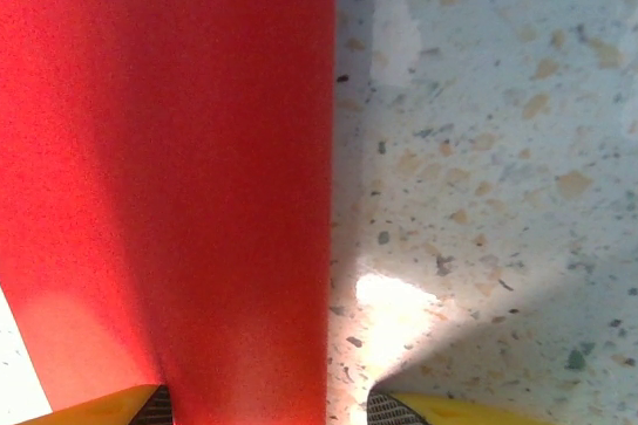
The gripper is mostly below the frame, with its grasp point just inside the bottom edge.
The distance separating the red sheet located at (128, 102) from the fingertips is 6.4 centimeters.
